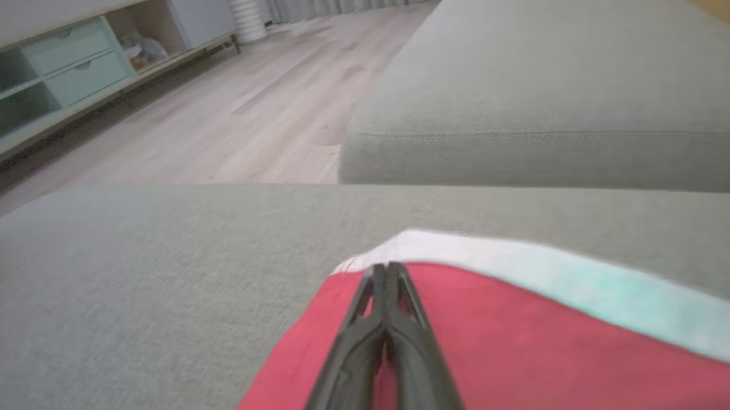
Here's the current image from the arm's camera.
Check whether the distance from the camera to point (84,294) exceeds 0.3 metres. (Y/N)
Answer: N
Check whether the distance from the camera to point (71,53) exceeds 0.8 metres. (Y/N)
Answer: Y
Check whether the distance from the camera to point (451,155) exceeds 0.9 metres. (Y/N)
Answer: N
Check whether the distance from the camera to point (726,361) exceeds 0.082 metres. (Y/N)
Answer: Y
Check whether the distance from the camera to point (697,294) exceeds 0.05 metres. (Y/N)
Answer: Y
